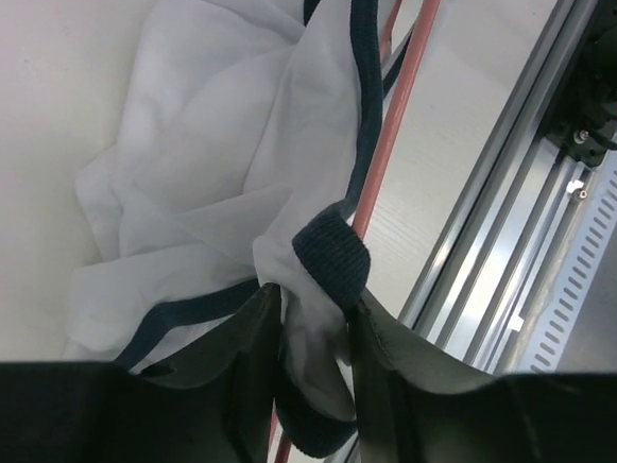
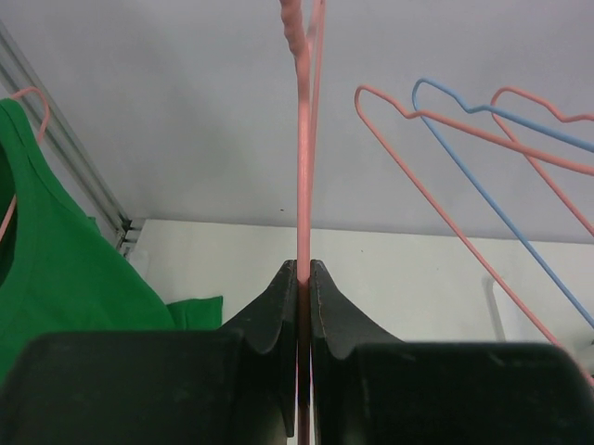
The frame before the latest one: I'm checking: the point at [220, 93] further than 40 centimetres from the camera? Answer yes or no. No
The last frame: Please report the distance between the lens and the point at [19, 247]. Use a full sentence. The distance between the camera and the point at [19, 247] comes out to 30.8 centimetres.
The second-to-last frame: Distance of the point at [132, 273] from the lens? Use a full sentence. The range from the camera to the point at [132, 273] is 22.3 centimetres.
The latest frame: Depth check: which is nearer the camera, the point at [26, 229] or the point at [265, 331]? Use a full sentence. Looking at the point at [26, 229] and the point at [265, 331], what sits nearer the lens is the point at [265, 331].
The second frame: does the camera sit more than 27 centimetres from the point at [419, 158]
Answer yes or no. Yes
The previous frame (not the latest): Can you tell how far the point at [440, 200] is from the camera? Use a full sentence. The distance between the camera and the point at [440, 200] comes out to 34.5 centimetres.
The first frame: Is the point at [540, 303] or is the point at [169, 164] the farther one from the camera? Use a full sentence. Looking at the point at [540, 303] and the point at [169, 164], the one further back is the point at [540, 303].
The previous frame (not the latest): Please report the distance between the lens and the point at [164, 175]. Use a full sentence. The estimated depth of the point at [164, 175] from the camera is 21.0 centimetres.
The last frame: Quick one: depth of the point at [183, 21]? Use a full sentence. The depth at the point at [183, 21] is 42.9 centimetres.
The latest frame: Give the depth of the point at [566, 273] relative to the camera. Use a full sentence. Looking through the camera, the point at [566, 273] is about 65.4 centimetres away.
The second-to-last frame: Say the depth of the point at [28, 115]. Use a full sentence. The point at [28, 115] lies at roughly 26.3 centimetres from the camera.
